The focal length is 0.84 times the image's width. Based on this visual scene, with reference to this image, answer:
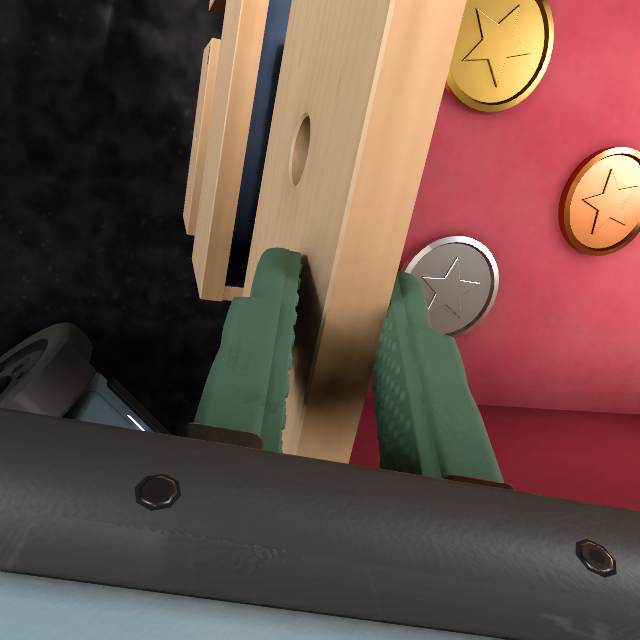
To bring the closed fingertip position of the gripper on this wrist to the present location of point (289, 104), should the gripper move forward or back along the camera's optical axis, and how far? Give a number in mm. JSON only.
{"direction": "forward", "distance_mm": 33}

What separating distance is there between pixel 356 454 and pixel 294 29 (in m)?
0.157

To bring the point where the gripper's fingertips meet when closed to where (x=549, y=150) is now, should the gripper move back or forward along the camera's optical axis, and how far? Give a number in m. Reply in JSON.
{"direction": "forward", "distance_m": 0.086}

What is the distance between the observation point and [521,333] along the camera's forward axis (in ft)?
0.884

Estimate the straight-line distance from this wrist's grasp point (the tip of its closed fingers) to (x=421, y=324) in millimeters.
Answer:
35

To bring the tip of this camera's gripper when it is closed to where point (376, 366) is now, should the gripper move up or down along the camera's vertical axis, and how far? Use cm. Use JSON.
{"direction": "down", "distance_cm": 2.0}

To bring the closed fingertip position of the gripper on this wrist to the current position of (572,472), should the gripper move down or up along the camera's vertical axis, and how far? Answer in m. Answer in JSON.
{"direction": "down", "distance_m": 0.073}

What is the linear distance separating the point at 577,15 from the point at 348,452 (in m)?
0.201

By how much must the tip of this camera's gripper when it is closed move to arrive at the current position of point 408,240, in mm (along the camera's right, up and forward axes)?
(34, 26, 83)

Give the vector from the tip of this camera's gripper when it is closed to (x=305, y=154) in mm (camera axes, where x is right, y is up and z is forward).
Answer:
(-9, 46, 25)

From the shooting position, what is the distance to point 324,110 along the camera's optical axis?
0.145 m

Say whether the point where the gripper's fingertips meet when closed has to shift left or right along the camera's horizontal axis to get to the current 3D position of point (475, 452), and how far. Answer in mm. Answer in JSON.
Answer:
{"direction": "right", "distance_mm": 22}

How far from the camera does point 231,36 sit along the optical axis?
35.9cm

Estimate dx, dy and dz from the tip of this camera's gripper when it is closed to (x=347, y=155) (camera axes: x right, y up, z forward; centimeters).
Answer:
(0.2, 2.9, -2.9)

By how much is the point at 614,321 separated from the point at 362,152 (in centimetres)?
22.3

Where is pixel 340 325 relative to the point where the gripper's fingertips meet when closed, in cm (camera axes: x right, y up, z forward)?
(0.1, -1.0, -2.2)

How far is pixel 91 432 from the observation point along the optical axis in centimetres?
6.3

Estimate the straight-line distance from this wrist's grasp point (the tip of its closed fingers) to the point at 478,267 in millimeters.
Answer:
116

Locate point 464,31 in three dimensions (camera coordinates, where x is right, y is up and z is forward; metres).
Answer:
(0.055, 0.110, 0.207)

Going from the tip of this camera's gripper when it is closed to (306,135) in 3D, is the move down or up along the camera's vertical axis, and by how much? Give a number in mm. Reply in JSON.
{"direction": "up", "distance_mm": 51}
